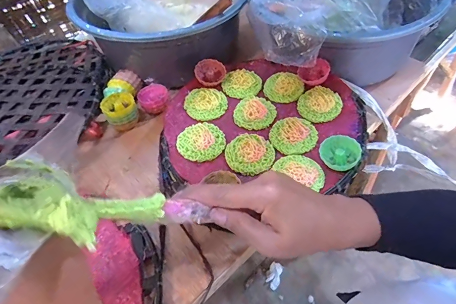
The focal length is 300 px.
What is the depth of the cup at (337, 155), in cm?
48.1
